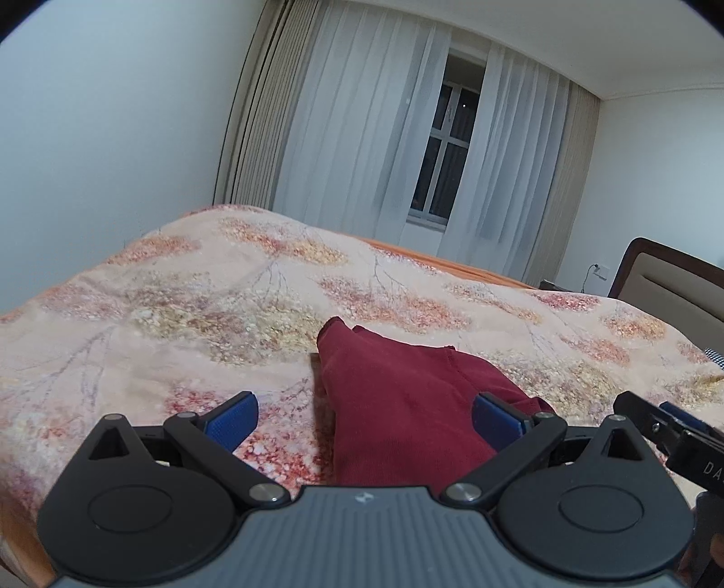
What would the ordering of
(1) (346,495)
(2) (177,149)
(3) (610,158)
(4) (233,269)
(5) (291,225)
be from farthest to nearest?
1. (3) (610,158)
2. (2) (177,149)
3. (5) (291,225)
4. (4) (233,269)
5. (1) (346,495)

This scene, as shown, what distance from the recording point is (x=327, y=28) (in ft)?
6.719

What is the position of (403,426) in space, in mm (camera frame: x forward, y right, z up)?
(237, 27, -83)

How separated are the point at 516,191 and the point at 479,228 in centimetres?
49.7

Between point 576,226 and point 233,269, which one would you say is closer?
point 233,269

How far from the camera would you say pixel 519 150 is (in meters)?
2.474

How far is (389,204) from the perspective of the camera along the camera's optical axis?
2670 mm

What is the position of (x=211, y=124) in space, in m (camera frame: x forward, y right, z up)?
(2.021, -1.147, 1.406)

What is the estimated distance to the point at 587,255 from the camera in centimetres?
239.2

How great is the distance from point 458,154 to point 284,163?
6.023ft

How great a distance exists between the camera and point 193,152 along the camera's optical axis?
6.282ft

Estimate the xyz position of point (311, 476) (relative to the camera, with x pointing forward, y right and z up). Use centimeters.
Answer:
(22.9, -4.1, -12.2)

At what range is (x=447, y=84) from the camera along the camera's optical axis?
2909 millimetres

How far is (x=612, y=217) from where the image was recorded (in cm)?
209.6

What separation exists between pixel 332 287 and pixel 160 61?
1720mm

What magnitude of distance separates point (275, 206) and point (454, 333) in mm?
2447

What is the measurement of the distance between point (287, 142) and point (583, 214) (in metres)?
2.673

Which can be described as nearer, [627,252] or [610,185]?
[627,252]

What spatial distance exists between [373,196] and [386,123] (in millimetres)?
637

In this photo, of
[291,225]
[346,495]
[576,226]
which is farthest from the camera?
[576,226]

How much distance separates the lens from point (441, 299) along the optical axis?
0.712 metres

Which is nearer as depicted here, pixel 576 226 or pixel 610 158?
pixel 610 158

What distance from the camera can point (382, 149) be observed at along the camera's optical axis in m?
2.498
